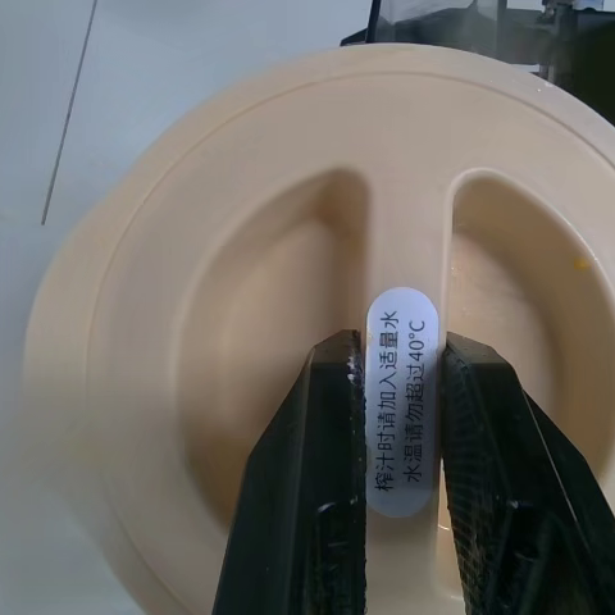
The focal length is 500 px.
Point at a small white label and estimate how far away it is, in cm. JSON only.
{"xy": [397, 399], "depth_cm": 8.9}
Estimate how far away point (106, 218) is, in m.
0.099
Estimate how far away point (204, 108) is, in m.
0.103
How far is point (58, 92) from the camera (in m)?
0.284
